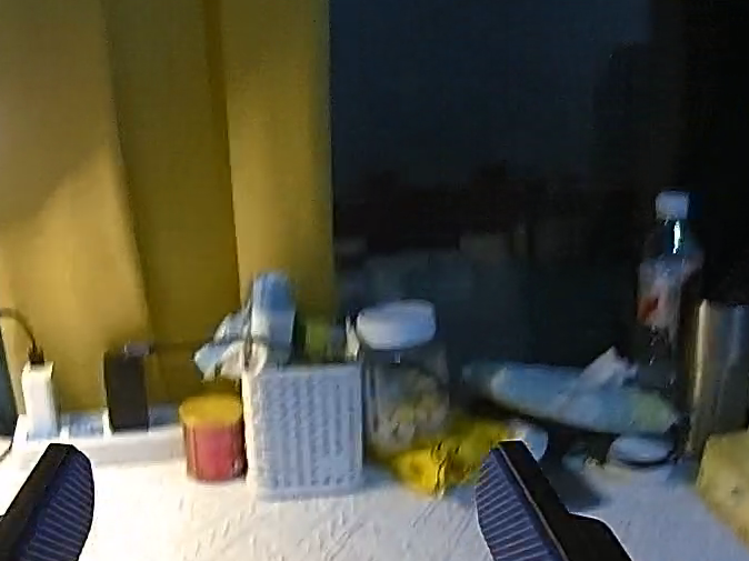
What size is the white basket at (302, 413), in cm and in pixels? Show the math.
True span: about 9.3 cm
Opposite edges: (245, 434), (361, 427)
Apparent span = sqrt((361 - 245)^2 + (434 - 427)^2) = 116 px
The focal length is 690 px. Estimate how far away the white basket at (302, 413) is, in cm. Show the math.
Depth = focal length * true span / apparent span = 690 * 9.3 / 116 = 55.3 cm
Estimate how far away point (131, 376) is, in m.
0.609
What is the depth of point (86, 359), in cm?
63.7
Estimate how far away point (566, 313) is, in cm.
83.2
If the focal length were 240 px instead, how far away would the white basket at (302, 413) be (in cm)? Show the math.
Depth = focal length * true span / apparent span = 240 * 9.3 / 116 = 19.2 cm
